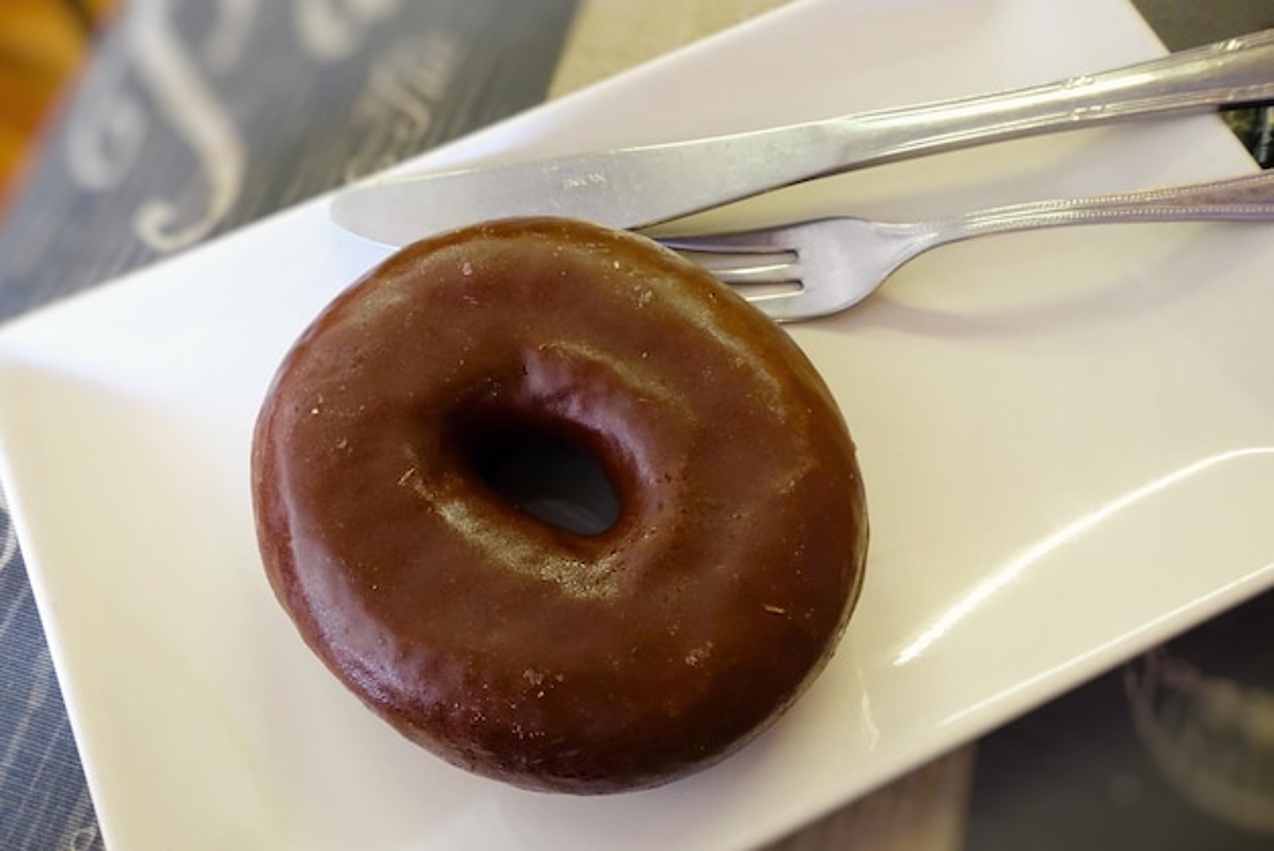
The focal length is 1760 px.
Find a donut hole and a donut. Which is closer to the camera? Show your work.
Donut hole: at (544, 475), depth ≈ 27.8 cm
Donut: at (528, 554), depth ≈ 25.1 cm
Comparison: 25.1 < 27.8
Answer: donut
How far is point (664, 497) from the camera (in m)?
0.252
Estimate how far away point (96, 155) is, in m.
0.355
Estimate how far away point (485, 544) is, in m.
0.252
